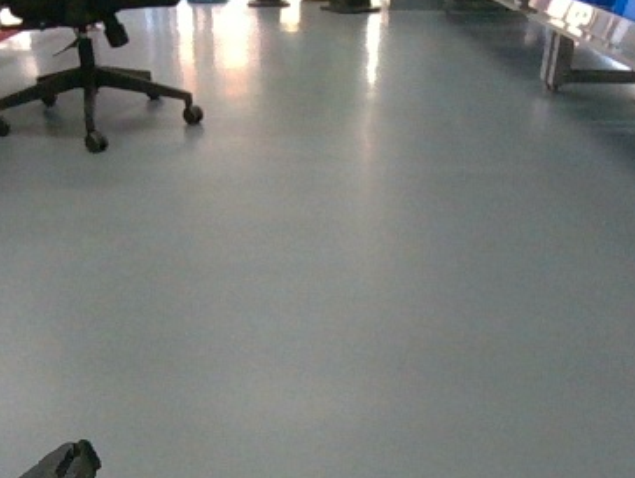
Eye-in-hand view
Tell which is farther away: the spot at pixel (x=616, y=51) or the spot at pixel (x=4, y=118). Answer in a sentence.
As for the spot at pixel (x=616, y=51) and the spot at pixel (x=4, y=118), the farther away is the spot at pixel (x=4, y=118).
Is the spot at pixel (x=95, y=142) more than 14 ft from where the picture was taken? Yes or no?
No
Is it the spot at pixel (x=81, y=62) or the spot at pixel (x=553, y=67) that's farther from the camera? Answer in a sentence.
From the camera's viewpoint, the farther of the spot at pixel (x=81, y=62) and the spot at pixel (x=553, y=67) is the spot at pixel (x=553, y=67).
